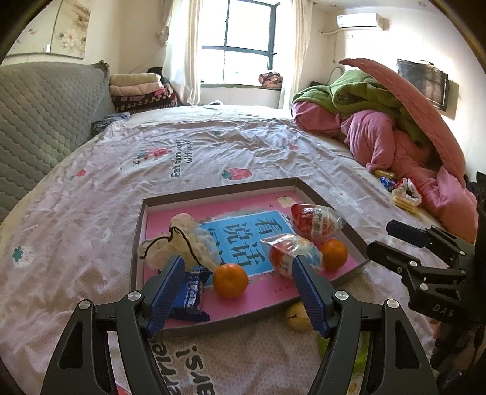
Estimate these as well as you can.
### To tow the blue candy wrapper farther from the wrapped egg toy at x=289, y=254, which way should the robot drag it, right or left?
left

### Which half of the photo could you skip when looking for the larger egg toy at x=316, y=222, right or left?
left

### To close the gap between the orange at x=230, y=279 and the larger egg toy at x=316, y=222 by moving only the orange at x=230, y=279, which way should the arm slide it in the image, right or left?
right

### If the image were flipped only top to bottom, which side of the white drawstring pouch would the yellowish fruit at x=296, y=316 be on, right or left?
right

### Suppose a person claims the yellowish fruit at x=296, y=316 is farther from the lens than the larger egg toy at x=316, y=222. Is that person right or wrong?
wrong

